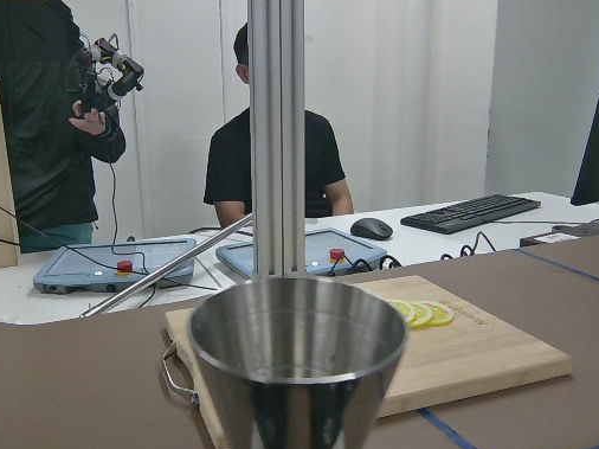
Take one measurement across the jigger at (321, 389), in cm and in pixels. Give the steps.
Real size ~ 3.9 cm
Opposite edges: (208, 389), (386, 389)
Size in the image = 386 - 208 = 178 px
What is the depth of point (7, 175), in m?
1.166
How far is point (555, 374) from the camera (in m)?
0.490
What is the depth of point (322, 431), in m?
0.117
